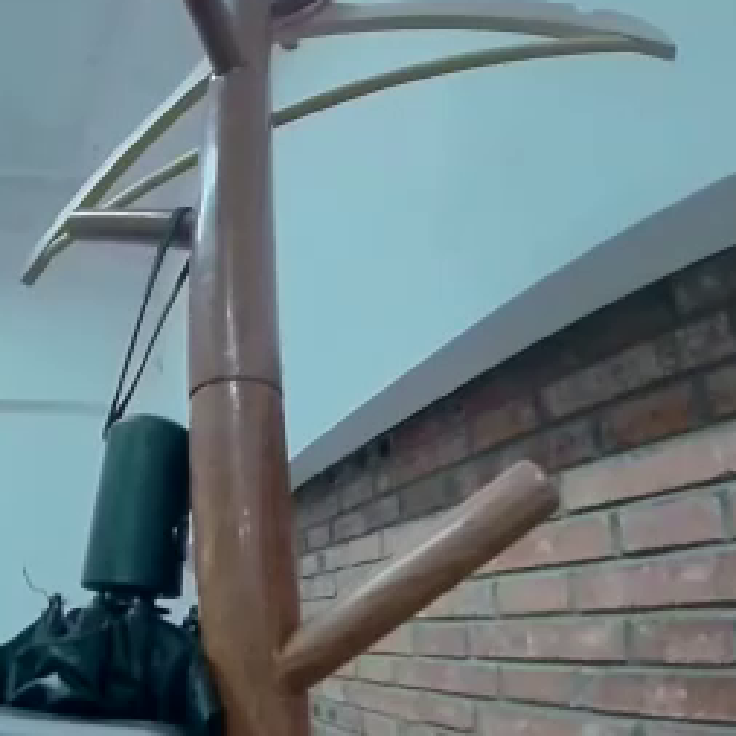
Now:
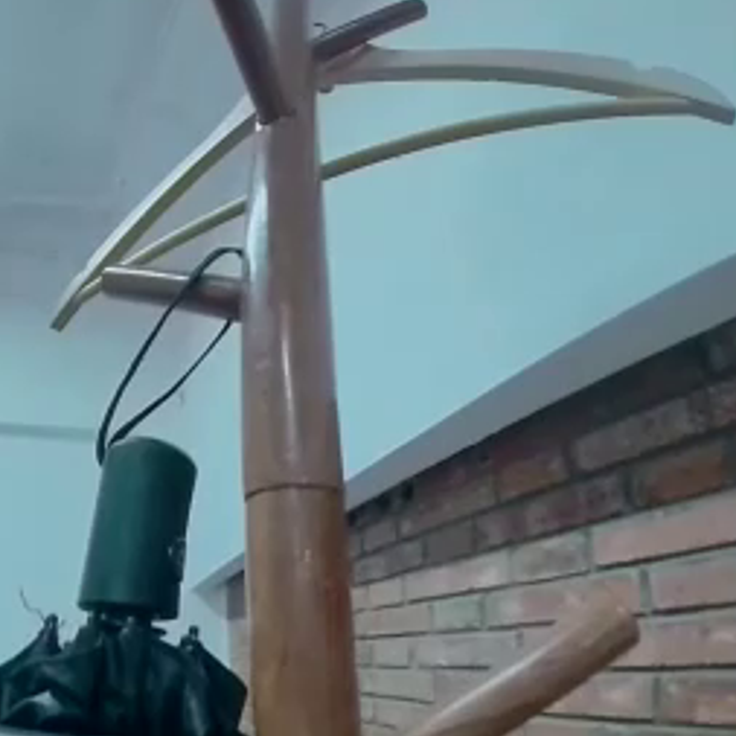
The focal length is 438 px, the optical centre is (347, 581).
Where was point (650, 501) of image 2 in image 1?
[619, 445]
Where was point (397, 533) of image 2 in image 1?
[374, 489]
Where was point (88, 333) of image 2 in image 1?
[64, 290]
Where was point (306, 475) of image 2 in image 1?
[244, 369]
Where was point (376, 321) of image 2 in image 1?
[348, 276]
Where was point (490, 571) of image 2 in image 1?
hidden
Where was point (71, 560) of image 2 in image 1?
[53, 533]
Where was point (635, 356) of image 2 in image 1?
[601, 301]
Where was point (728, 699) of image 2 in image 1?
[698, 638]
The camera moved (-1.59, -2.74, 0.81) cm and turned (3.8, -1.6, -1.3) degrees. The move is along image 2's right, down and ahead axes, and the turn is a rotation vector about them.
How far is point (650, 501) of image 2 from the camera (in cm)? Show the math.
In image 1: (619, 445)
Lens distortion: too large to triangulate
Depth ≈ 41.5 cm
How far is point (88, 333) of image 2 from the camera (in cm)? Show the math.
In image 1: (64, 290)
Lens distortion: too large to triangulate
Depth ≈ 175.8 cm
